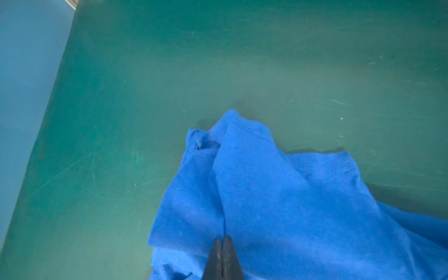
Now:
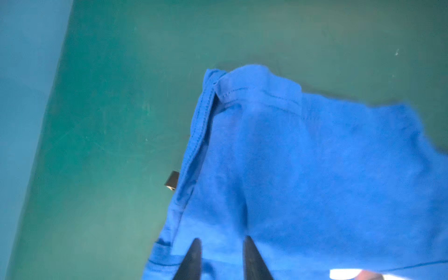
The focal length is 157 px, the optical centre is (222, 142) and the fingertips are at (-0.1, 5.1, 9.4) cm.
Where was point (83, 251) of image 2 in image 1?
out of view
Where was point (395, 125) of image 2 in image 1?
[341, 168]
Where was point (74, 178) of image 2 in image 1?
[59, 221]
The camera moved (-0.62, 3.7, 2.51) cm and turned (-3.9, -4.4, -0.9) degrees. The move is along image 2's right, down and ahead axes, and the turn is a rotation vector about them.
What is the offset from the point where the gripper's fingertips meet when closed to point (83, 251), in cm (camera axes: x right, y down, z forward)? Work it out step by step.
In image 1: out of view, so can't triangulate
Estimated depth ≈ 19.3 cm
Right of the camera ≈ -17.2 cm
Down from the camera ≈ 12.5 cm
From the fingertips = (right, down, depth) - fingertips = (-17.2, 12.5, 19.3) - (-0.1, 5.1, 9.4) = (-17.1, 7.4, 9.9) cm
Is that point where the fingertips would close? no
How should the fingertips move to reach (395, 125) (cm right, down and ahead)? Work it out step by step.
In image 1: (341, 168)
Lens distortion: small
Without the rotation = (341, 168) rotated by (3.9, 4.4, 0.9) degrees = (360, 160)
Shift in x = 360 - 395 = -35 px
Pixels from centre = 360 - 222 = 138 px
Depth = (focal length × move right - pixels from centre × move ahead) / shift = (157 × (-0.62) - 138 × 2.51) / (-35) = (-97.34 - 346.38) / (-35) = -443.72 / (-35) = 12.7 cm
Right of the camera = (x - centre x) × depth / focal length = (395 - 222) × 12.7 / 157 = 14.0 cm
Down from the camera = (y - centre y) × depth / focal length = (125 - 142) × 12.7 / 157 = -1.4 cm
From the fingertips = (right, down, depth) - fingertips = (14.0, -1.4, 12.7) - (-0.1, 5.1, 9.4) = (14.1, -6.5, 3.3) cm
Is that point where the fingertips would close? no
